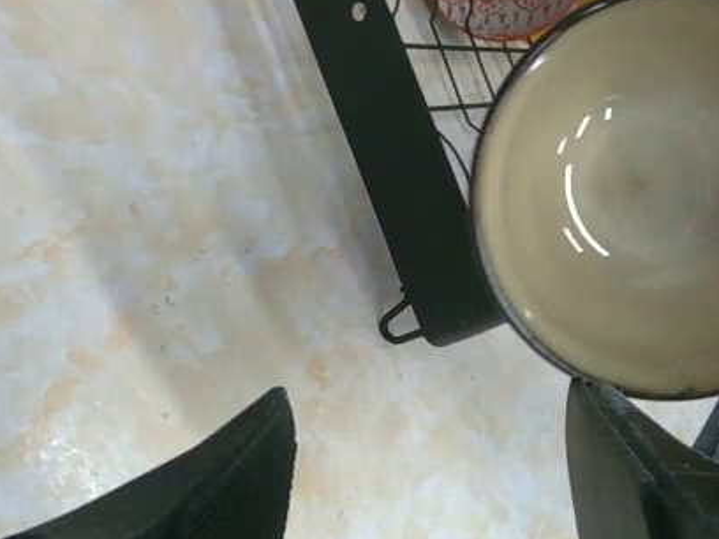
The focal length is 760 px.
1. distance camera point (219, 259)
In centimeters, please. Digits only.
33.0
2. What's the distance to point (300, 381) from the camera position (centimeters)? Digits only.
33.6
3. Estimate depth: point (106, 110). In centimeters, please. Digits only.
31.9
